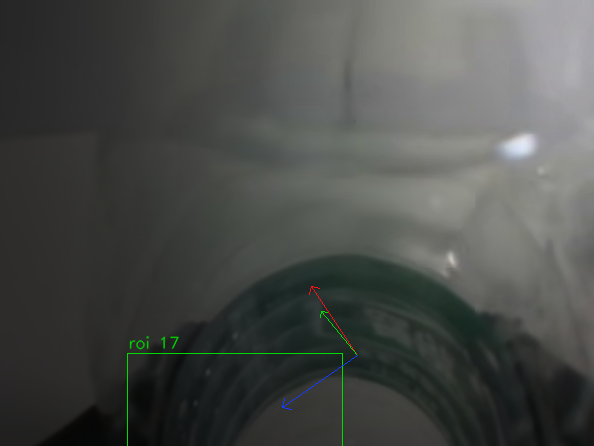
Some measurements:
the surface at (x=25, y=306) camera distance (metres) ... 0.254
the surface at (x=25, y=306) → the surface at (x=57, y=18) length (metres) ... 0.162
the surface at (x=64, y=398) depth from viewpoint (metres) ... 0.227
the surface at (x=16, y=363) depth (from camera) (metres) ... 0.234
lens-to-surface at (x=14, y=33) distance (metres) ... 0.314
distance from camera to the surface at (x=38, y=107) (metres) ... 0.316
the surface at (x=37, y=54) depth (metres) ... 0.315
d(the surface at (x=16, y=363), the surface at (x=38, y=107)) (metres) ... 0.149
